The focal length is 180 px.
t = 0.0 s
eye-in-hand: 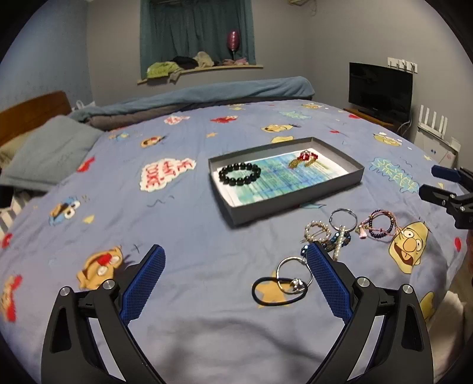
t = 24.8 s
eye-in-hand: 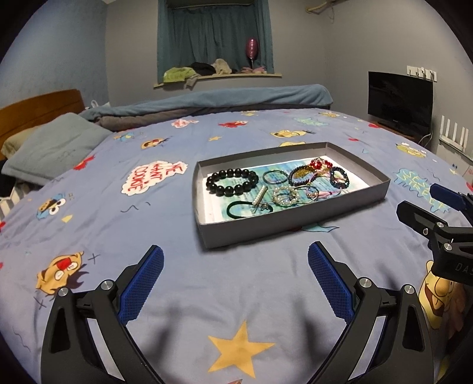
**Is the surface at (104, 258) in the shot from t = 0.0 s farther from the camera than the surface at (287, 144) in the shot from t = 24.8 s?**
Nope.

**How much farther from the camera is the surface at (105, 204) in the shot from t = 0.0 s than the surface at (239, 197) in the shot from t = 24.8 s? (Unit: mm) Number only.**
57

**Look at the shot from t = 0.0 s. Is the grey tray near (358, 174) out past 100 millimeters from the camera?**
Yep.

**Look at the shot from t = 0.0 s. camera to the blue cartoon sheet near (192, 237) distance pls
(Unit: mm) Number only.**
266

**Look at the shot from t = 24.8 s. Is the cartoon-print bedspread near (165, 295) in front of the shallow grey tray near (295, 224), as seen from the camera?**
Yep.

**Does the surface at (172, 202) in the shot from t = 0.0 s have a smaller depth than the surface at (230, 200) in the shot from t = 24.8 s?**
Nope.

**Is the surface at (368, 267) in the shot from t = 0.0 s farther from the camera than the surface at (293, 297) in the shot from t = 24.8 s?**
Yep.

